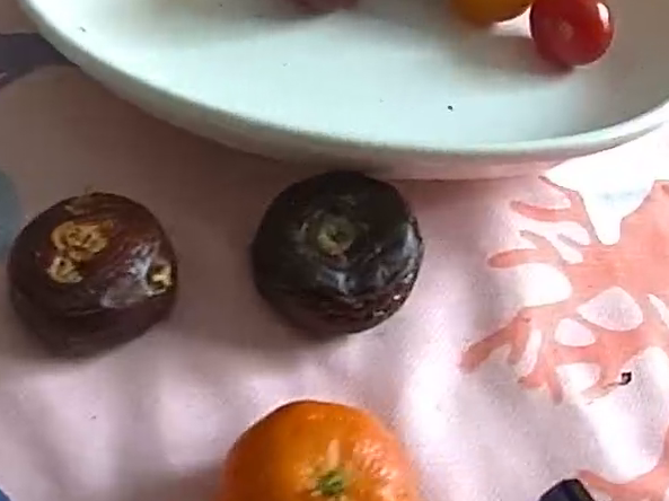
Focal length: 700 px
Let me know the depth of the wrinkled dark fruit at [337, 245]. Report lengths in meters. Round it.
0.16 m
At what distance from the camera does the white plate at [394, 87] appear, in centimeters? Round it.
21 cm
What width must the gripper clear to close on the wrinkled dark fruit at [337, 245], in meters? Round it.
0.04 m
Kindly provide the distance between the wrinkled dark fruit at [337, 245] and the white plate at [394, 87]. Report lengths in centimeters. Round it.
8 cm
